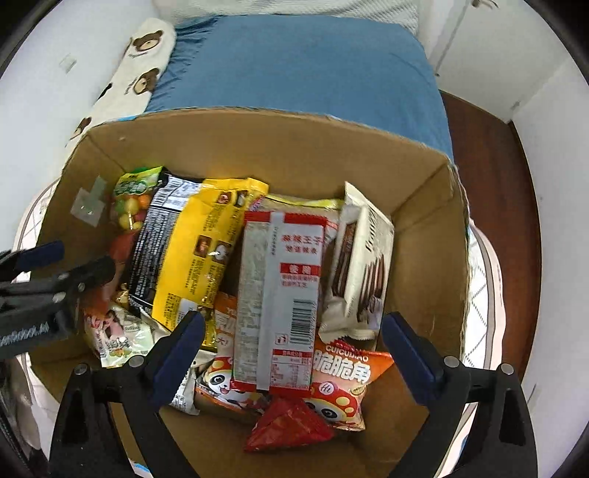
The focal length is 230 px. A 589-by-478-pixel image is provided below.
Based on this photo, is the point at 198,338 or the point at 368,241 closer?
the point at 198,338

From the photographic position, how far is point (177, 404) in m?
0.157

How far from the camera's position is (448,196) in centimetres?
12.6

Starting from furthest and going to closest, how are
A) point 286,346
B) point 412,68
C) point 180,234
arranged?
point 412,68 → point 180,234 → point 286,346

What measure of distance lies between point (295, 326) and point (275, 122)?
0.446 ft

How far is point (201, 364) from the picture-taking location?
0.534 ft

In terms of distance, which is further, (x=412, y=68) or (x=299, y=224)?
(x=412, y=68)

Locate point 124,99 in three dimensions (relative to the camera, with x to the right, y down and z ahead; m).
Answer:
(-0.710, -0.625, 0.609)

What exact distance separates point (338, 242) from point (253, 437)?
16.9 cm

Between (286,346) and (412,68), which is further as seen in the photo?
(412,68)

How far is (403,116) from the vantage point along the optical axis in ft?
1.884

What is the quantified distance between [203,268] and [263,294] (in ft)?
0.187

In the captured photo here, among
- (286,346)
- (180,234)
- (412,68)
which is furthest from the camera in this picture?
(412,68)

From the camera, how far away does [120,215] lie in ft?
0.621

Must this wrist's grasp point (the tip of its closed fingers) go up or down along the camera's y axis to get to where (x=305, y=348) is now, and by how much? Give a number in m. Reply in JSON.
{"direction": "down", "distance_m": 0.034}

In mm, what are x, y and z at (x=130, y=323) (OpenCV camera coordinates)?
(-137, 65, 149)

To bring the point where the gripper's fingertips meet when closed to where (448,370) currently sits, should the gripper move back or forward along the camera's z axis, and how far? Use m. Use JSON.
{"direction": "back", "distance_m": 0.070}

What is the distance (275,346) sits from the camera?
0.485 feet

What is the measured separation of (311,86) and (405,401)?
0.803 metres

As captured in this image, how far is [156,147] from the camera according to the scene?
159 millimetres

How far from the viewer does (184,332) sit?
0.276ft

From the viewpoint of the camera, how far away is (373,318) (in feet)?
0.568

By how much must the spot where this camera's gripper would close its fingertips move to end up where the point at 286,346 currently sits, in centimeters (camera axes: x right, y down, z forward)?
(-0.5, 3.2, 1.8)

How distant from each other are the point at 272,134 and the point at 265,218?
61 millimetres

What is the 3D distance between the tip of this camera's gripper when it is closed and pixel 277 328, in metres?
0.031

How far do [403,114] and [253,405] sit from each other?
798 mm

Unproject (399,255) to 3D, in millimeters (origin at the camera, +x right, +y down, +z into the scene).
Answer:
(96, 8, 189)
